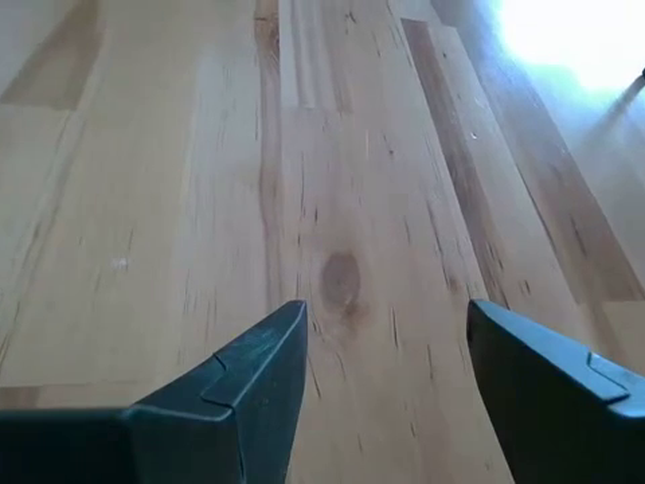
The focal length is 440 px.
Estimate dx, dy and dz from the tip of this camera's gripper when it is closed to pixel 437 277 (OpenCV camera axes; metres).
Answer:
(0.032, -0.003, 0.079)

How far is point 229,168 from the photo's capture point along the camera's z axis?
203 mm

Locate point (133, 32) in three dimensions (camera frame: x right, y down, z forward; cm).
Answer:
(-10.4, -11.6, 24.9)

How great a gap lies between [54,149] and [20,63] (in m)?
0.062

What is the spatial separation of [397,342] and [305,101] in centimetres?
14.2

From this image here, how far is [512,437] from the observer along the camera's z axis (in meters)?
0.081

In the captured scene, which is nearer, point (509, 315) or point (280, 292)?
point (509, 315)

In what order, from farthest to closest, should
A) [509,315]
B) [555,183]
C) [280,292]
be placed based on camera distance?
1. [555,183]
2. [280,292]
3. [509,315]

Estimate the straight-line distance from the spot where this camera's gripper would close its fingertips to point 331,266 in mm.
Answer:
75

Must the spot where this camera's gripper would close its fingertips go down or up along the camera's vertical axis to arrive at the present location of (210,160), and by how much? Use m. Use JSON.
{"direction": "up", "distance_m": 0.056}

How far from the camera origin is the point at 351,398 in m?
0.152

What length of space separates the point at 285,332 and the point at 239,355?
1.2 centimetres

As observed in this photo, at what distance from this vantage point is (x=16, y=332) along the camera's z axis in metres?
0.147

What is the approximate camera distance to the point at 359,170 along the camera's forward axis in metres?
0.217

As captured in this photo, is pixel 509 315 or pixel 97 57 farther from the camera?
pixel 97 57

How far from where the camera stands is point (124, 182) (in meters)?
0.189

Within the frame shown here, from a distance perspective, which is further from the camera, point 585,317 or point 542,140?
point 542,140

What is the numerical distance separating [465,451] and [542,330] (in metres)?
0.084

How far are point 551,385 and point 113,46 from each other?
26.0cm

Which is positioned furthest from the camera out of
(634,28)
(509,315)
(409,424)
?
(634,28)

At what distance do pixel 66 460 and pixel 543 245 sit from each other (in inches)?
8.55

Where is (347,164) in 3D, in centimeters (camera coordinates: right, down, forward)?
(1.3, -3.9, 21.8)

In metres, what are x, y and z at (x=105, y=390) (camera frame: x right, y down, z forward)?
(-0.068, 0.047, 0.141)

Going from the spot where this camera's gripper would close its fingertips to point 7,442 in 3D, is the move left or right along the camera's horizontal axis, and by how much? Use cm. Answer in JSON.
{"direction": "left", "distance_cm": 4.4}

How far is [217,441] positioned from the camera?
0.053 meters

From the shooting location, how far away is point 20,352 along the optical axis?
0.144 m

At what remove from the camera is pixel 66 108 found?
20.8 cm
